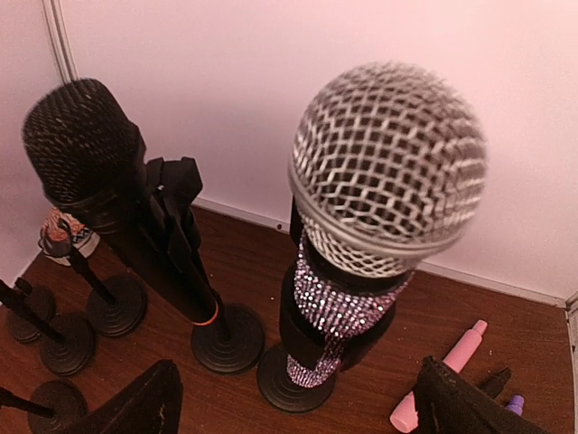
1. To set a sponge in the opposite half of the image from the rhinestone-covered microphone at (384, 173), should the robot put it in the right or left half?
Left
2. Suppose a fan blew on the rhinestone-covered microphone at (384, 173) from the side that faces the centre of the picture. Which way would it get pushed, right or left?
Right
